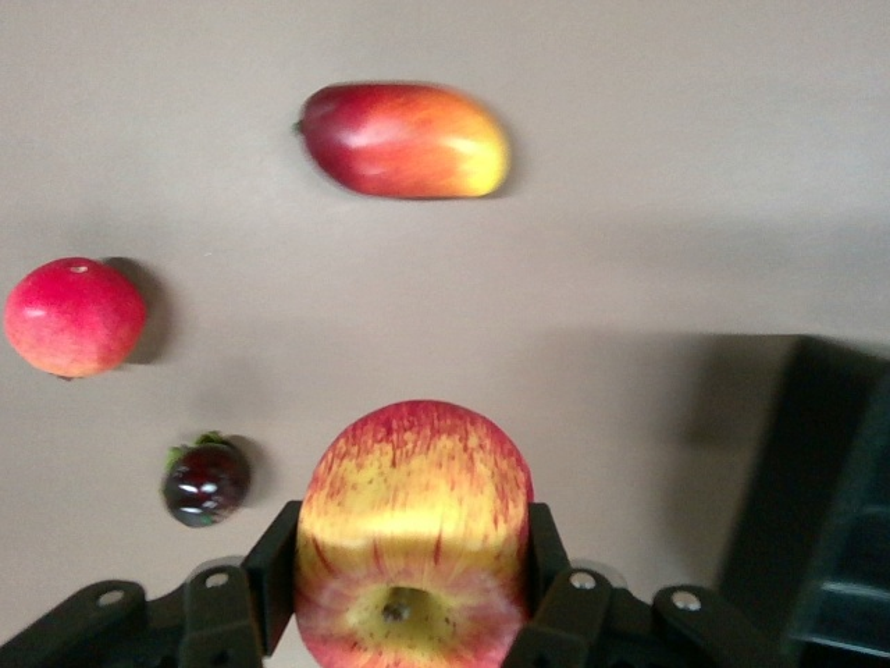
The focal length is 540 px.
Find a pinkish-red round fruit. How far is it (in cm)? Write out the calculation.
Pixel: (75, 313)
Opposite edges: (51, 372), (95, 261)
Span in pixels = √((95 - 51)² + (372 - 261)²) = 119 px
Real span ≈ 7.7 cm
Distance from the camera = focal length · real span / span in pixels = 540 · 7.7 / 119 = 34.9 cm
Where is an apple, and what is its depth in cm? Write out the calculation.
Pixel: (412, 528)
Opposite edges: (298, 534), (527, 534)
Span in pixels = 527 - 298 = 229 px
Real span ≈ 5.7 cm
Distance from the camera = focal length · real span / span in pixels = 540 · 5.7 / 229 = 13.4 cm
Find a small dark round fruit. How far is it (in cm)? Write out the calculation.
Pixel: (209, 472)
Opposite edges: (190, 446), (223, 519)
Span in pixels = √((223 - 190)² + (519 - 446)²) = 80 px
Real span ≈ 5.7 cm
Distance from the camera = focal length · real span / span in pixels = 540 · 5.7 / 80 = 38.5 cm
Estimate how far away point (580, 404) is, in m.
0.371
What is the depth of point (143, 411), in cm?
41.4
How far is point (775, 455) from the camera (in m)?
0.344
